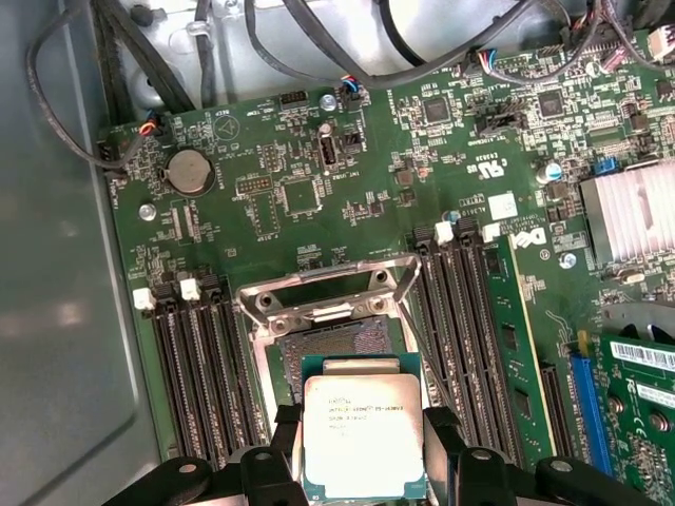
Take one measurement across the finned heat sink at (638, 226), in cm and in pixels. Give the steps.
True size ≈ 4.1 cm
Opposite edges: (627, 171), (644, 256)
Apparent size = √((644 - 627)² + (256 - 171)²) = 87 px
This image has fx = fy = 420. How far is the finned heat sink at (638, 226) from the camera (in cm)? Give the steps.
Distance = focal length × true size / apparent size = 420 × 4.1 / 87 = 19.8 cm
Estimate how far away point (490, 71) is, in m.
0.190
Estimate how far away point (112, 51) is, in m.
0.212
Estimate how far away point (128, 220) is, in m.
0.196
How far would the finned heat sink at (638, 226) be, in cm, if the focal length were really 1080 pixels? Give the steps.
Distance = focal length × true size / apparent size = 1080 × 4.1 / 87 = 50.9 cm
